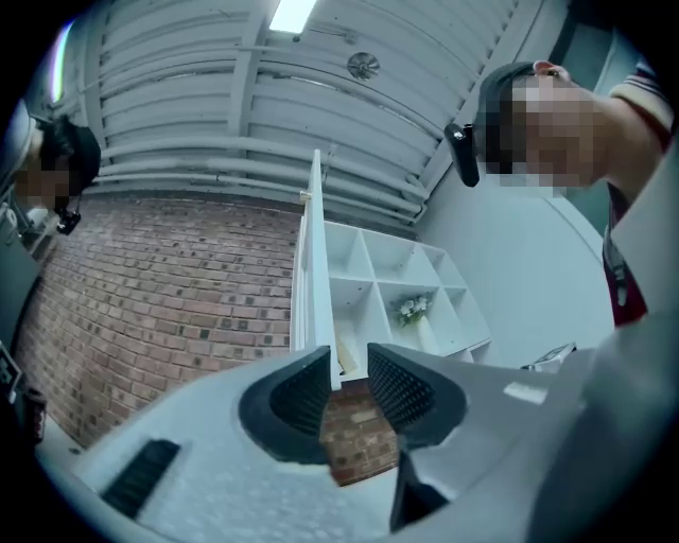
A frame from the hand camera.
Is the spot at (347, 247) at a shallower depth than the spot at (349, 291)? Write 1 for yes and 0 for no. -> 0
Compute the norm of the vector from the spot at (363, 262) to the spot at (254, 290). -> Approximately 0.536 m.
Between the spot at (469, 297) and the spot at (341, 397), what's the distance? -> roughly 0.889 m
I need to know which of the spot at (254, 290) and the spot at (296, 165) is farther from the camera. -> It's the spot at (296, 165).
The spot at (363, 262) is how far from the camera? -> Close to 0.701 m.
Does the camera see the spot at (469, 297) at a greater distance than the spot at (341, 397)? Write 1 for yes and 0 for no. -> 1
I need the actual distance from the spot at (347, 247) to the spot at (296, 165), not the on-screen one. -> Around 0.837 m, point to point.
